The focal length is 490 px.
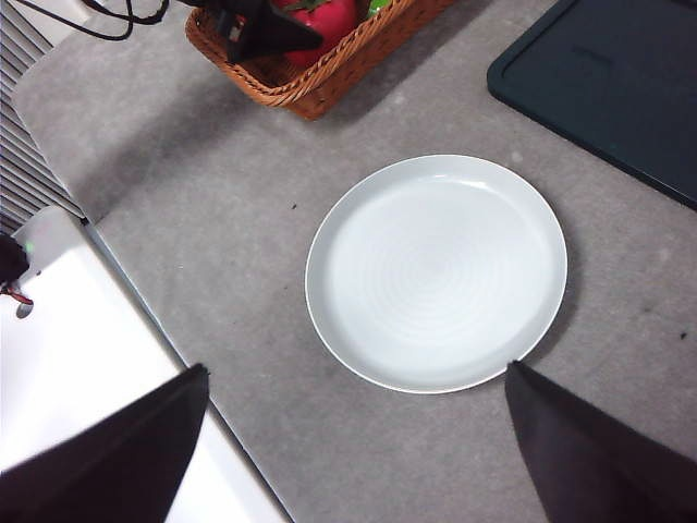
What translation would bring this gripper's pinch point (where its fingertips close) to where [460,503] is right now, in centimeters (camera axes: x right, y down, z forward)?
(6.1, 11.7, 17.3)

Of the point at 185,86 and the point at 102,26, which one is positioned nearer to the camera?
the point at 185,86

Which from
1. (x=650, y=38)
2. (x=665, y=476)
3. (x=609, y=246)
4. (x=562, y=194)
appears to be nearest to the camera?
(x=665, y=476)

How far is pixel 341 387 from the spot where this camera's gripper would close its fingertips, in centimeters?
23.5

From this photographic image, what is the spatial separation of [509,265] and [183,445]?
0.280 m

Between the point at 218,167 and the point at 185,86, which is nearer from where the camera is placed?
the point at 218,167

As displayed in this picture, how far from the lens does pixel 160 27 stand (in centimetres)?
62.5

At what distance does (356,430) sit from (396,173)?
0.648 ft

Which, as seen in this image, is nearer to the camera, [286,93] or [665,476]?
[665,476]

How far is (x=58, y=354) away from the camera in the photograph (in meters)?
0.447

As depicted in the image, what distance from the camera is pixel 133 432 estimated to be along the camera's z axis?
8.8 centimetres

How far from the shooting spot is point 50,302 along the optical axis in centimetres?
47.8

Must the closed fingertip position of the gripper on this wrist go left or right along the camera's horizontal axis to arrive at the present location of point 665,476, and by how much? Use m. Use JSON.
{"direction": "right", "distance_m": 0.044}

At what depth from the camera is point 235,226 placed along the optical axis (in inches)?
17.50

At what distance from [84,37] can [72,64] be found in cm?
5.1

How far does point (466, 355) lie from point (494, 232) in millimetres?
94

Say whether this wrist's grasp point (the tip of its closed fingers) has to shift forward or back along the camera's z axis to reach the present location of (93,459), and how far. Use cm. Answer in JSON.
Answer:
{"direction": "back", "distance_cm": 4.4}

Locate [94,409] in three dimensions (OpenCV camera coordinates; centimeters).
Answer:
(-21.8, 12.4, 40.9)

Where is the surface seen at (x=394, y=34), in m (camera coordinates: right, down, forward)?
(0.034, -0.206, 0.449)

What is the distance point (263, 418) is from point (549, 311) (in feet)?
0.698

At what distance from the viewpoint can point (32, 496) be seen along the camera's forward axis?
6.9 centimetres

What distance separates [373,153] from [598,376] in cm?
25.0

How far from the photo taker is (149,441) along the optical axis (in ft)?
0.306

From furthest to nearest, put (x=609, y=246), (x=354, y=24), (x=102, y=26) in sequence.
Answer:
(x=102, y=26)
(x=354, y=24)
(x=609, y=246)

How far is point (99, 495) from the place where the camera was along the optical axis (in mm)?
79

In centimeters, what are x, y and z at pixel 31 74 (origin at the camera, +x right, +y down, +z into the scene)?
(-45.0, -25.6, 67.8)

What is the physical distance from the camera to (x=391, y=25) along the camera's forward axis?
1.421 ft
